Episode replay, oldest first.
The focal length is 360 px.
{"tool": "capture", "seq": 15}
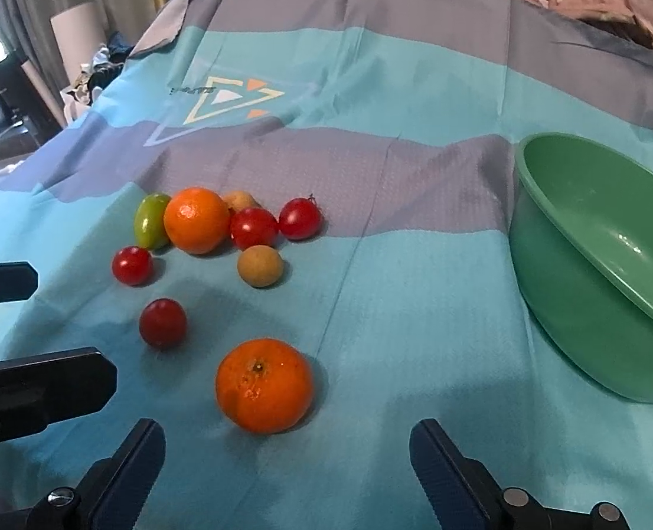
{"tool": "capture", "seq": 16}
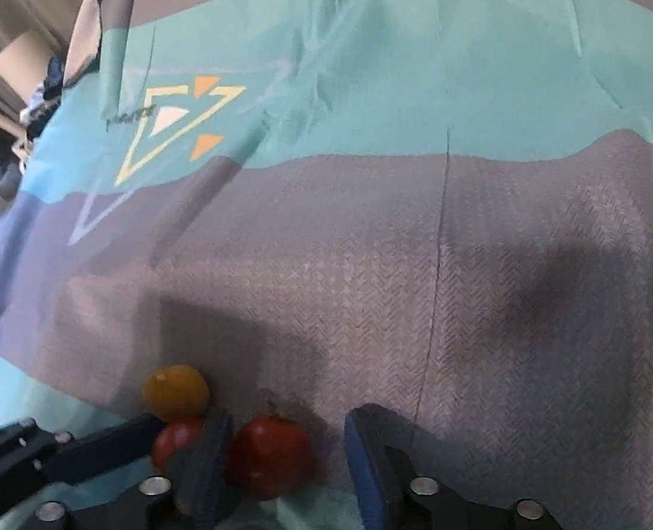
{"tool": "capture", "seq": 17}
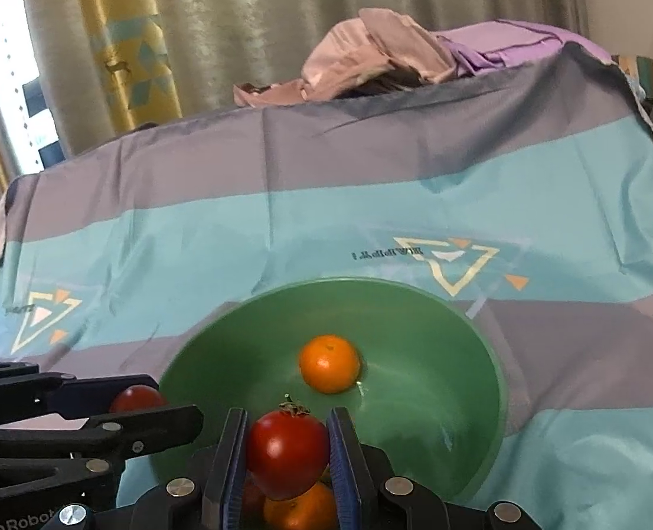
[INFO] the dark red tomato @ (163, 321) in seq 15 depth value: 17.6 centimeters.
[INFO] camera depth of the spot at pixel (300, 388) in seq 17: 27.4 centimeters.
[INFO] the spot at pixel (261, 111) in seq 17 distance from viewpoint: 52.6 centimeters.
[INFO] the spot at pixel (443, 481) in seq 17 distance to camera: 18.6 centimeters.
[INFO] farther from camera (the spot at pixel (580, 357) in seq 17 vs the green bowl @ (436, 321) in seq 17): The spot at pixel (580, 357) in seq 17.
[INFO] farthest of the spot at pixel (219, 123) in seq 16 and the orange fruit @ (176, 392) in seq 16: The spot at pixel (219, 123) in seq 16.
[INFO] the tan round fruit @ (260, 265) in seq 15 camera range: 20.7 centimeters.
